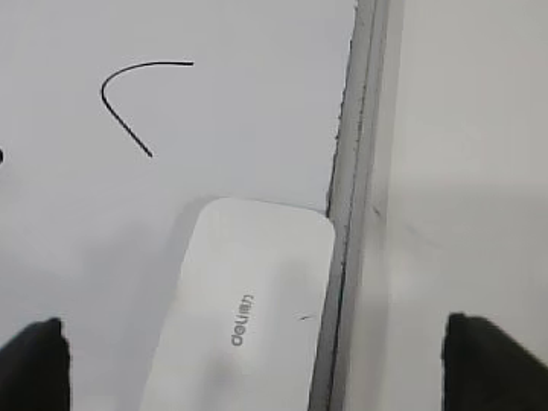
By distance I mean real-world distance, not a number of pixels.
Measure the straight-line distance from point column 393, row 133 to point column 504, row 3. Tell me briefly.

approx 0.131 m

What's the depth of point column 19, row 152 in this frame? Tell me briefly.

0.382 m from the camera.

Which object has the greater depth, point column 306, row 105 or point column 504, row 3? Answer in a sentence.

Point column 504, row 3 is further away.

